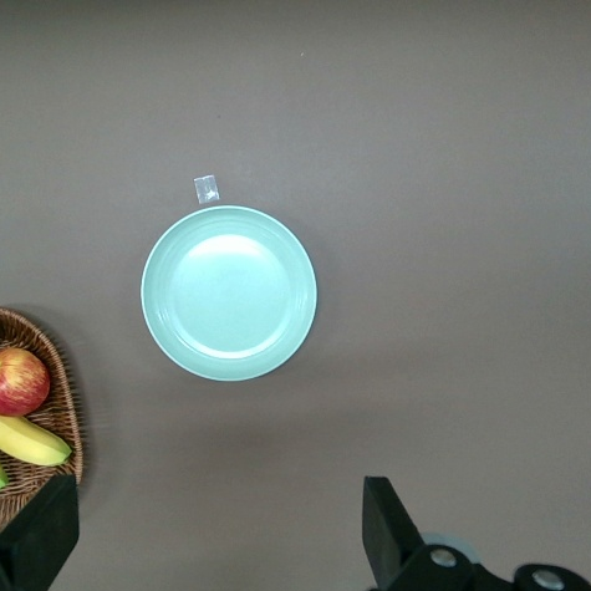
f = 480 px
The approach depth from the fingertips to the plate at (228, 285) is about 402 mm.
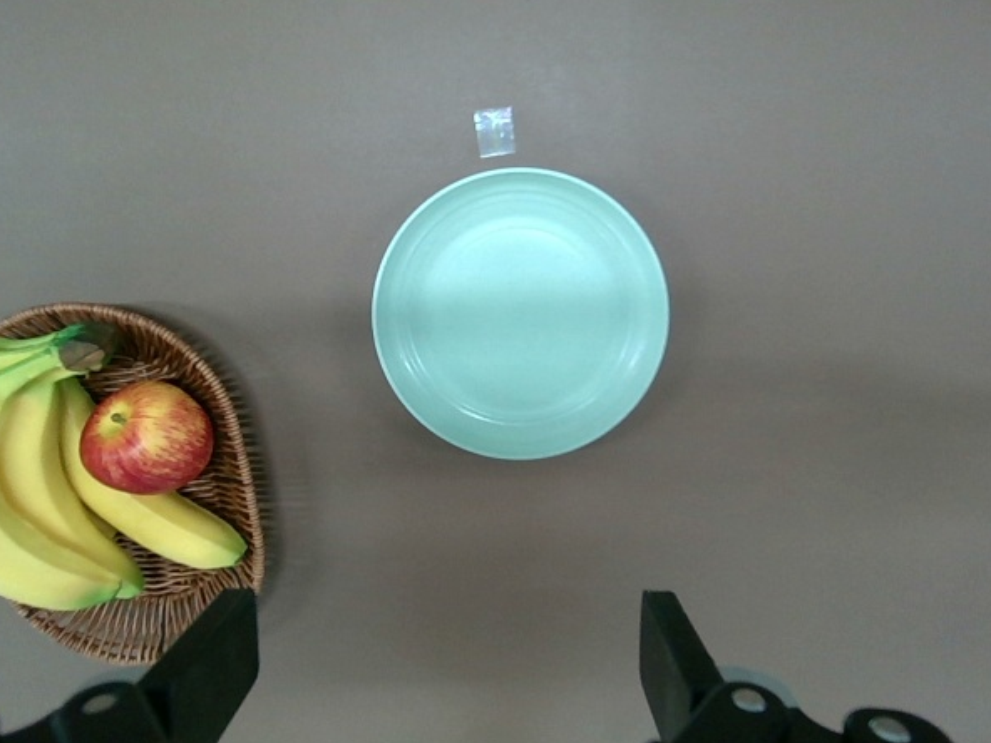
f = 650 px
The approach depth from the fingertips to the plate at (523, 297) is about 292 mm.
